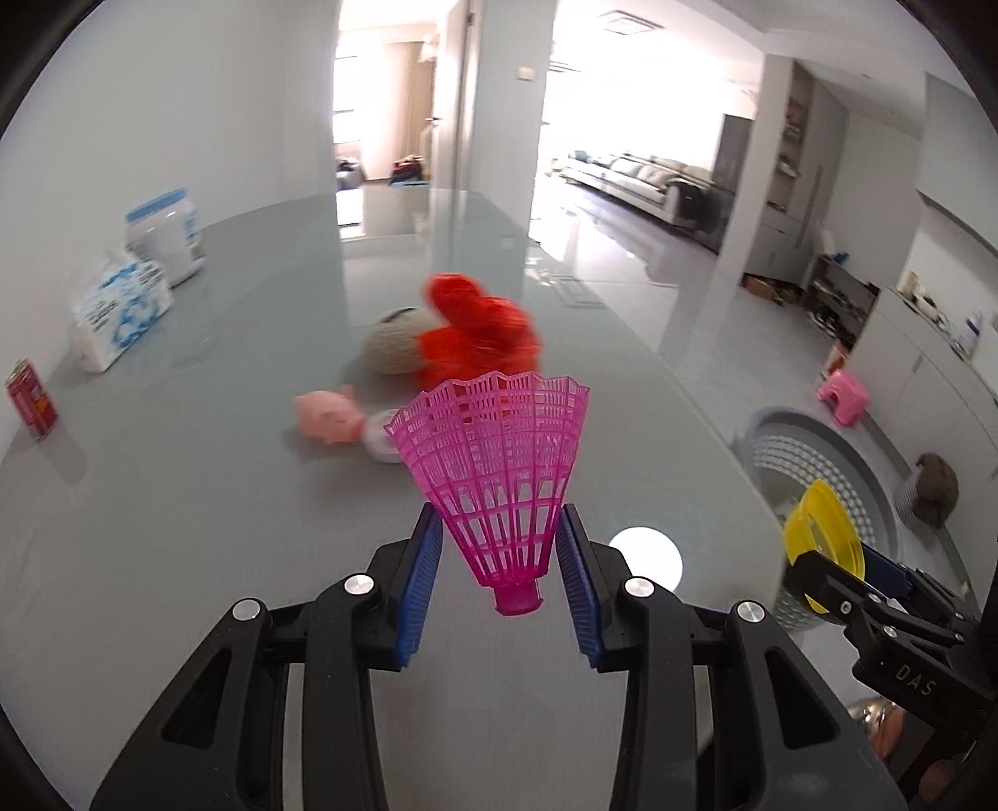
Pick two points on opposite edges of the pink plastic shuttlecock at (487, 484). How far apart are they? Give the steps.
True span ≈ 4.6 cm
Edge pixels: (406, 465), (561, 501)
Span in pixels = √((561 - 406)² + (501 - 465)²) = 159 px
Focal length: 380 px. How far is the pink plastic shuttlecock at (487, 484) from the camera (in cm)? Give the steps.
Distance = focal length × true span / span in pixels = 380 × 4.6 / 159 = 11.0 cm
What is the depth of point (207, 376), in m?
0.289
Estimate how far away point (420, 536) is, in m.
0.097
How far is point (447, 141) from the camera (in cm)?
209.6
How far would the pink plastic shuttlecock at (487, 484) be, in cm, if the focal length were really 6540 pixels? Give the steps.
Distance = focal length × true span / span in pixels = 6540 × 4.6 / 159 = 189.2 cm
